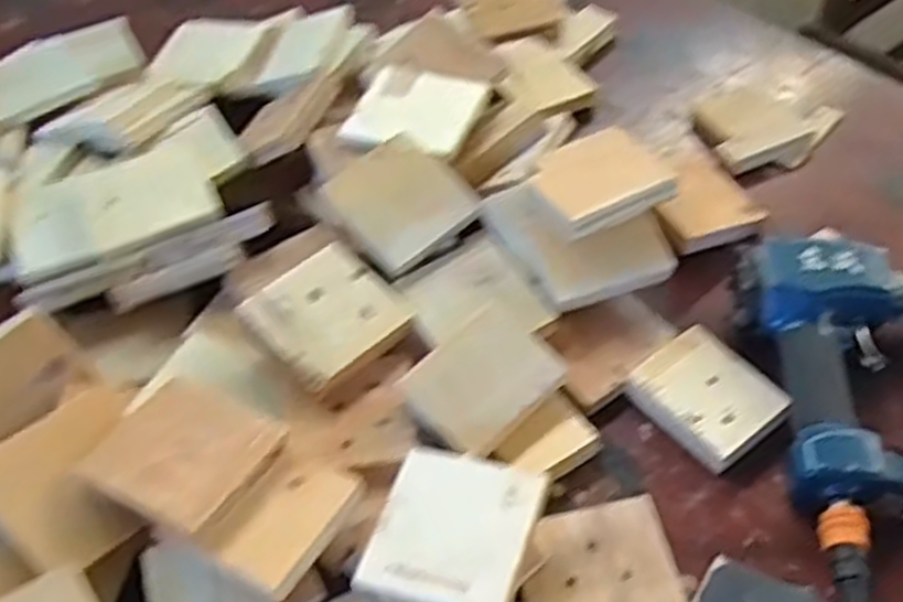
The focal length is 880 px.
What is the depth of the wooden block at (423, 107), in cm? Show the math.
Opposite edges: (337, 134), (491, 89)
Physical span ~ 12.8 cm
Span in pixels = sqrt((491 - 337)**2 + (134 - 89)**2) = 160 px
Distance from the camera = focal length * physical span / span in pixels = 880 * 12.8 / 160 = 70.4 cm
